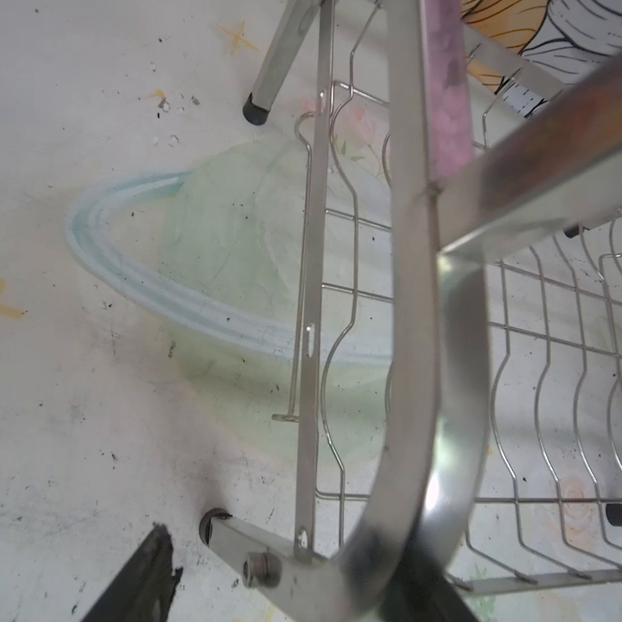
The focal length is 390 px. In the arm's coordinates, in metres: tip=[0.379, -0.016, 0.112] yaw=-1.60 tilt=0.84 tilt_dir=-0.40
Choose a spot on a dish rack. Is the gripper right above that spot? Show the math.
Dish rack: pixel (514, 214)
Going straight down, the gripper lands at: (276, 554)
Offset right in the image ≈ 0.008 m
Offset up in the image ≈ 0.050 m
Image right, in the arm's axes = (cos(yaw), sin(yaw)) = (cos(-1.60), sin(-1.60)) = (-0.029, -1.000)
Image up, in the arm's axes = (-sin(yaw), cos(yaw)) = (1.000, -0.029)
Move = offset right × image right + offset up × image up = 0.008 × (-0.029, -1.000) + 0.050 × (1.000, -0.029) = (0.050, -0.009) m
New position = tip + move = (0.379, -0.016) + (0.050, -0.009) = (0.429, -0.025) m
Distance to move = √(0.050² + (-0.009)²) = 0.051 m
Lined up (within 0.02 m)? 0.051 ≥ 0.02, so no
